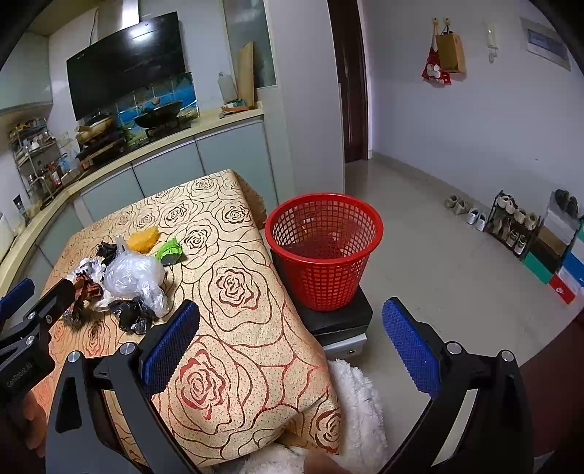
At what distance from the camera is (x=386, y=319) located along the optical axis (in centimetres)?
10.5

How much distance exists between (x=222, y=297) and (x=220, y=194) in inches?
12.13

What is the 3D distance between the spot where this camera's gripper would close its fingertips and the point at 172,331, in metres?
0.071

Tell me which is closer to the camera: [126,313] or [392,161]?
[126,313]

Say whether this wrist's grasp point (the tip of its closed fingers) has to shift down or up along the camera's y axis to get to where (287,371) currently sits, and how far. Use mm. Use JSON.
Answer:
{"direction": "down", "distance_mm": 96}

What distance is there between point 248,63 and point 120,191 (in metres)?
0.952

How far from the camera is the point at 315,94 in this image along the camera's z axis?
2.874 feet

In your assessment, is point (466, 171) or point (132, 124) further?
point (466, 171)

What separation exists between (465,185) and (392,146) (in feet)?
2.890

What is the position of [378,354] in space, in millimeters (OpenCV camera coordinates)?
(362, 472, 789)

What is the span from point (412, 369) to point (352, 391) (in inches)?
9.29

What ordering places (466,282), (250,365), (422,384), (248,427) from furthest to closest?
(466,282) → (250,365) → (248,427) → (422,384)

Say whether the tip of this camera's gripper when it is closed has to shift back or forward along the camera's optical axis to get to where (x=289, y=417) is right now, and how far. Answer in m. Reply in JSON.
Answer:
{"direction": "forward", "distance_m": 0.034}

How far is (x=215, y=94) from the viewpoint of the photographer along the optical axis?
1322 mm

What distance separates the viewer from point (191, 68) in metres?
1.121

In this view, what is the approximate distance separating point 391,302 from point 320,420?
0.556 feet

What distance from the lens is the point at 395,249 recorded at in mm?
1225

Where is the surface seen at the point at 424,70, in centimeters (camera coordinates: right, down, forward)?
(107.6, -136.0, 116.9)

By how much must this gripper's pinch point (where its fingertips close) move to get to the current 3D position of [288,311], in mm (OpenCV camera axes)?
(-4, 48, 126)

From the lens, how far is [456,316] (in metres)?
0.820

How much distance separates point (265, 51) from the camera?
76.7 cm

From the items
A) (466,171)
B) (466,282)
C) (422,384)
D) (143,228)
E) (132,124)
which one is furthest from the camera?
(466,171)

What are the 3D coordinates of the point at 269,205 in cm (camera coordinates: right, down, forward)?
(-13.3, -22.0, 143.2)

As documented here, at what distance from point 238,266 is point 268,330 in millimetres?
117

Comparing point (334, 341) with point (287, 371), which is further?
point (334, 341)

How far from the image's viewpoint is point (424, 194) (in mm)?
1643

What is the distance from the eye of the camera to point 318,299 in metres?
0.411
